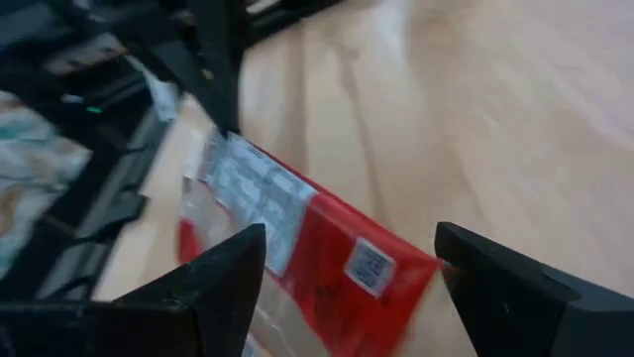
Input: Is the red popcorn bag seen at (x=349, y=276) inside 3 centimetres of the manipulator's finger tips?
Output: Yes
